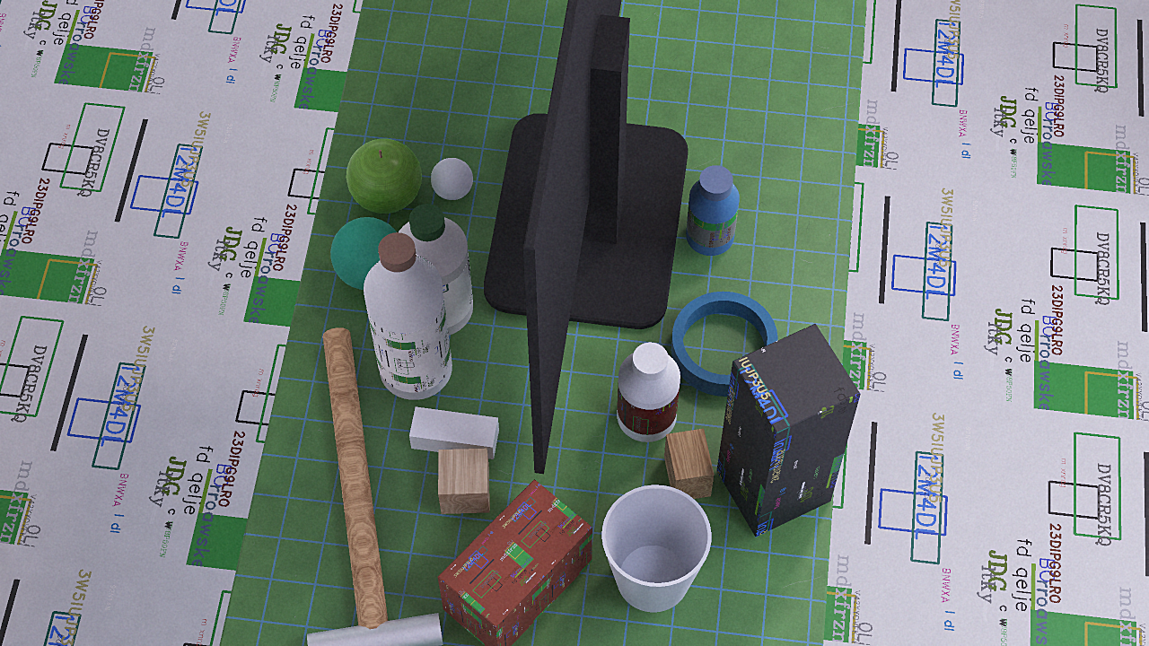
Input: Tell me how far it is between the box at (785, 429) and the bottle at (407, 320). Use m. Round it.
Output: 0.3 meters
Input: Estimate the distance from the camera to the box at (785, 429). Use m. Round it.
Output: 1.5 meters
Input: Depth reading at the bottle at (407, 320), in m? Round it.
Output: 1.6 meters
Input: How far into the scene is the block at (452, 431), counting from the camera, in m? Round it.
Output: 1.7 meters
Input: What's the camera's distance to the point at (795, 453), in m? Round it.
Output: 1.6 meters
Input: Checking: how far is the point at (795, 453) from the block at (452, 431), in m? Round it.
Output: 0.3 meters
